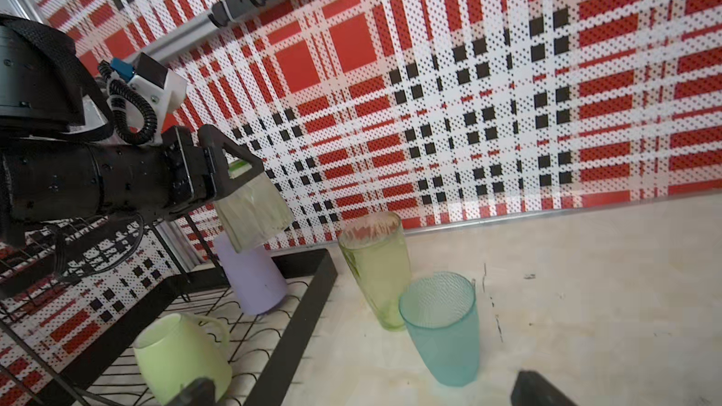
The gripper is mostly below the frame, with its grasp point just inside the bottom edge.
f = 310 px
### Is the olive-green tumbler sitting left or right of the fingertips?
left

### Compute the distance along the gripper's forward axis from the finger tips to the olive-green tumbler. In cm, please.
27.7 centimetres

